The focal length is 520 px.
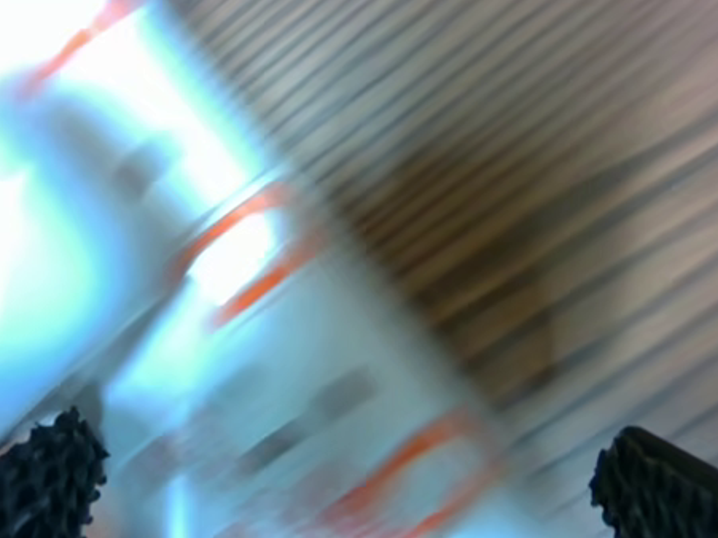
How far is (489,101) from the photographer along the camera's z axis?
109 millimetres

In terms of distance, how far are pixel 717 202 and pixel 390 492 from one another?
0.091 meters

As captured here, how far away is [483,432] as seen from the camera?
121 mm

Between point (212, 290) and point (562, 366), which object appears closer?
point (212, 290)

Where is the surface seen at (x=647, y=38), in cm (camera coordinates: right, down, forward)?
(5.9, -4.7, 10.4)

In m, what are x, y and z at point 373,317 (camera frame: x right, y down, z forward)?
(0.003, 0.009, 0.095)

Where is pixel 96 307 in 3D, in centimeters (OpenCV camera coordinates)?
(-3.7, 0.5, 7.2)

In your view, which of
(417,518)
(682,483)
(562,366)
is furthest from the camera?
(562,366)

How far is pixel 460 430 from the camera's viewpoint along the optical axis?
96 mm

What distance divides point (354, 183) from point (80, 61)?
57 millimetres

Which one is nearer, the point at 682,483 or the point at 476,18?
the point at 682,483

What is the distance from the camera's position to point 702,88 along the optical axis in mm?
105

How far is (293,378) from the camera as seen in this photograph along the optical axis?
0.096m

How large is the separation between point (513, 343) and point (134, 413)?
80mm

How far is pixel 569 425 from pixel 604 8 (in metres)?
0.091

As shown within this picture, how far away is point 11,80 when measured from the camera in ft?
0.297

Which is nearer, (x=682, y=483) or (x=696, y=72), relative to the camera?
(x=682, y=483)

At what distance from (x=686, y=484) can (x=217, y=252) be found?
8.3cm

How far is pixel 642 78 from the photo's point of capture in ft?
0.347

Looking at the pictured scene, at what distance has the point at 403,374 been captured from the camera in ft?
0.310

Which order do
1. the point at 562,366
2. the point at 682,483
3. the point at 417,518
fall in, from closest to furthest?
the point at 682,483 < the point at 417,518 < the point at 562,366

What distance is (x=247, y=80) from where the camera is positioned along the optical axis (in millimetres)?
112

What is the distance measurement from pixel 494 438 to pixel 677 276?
55 mm
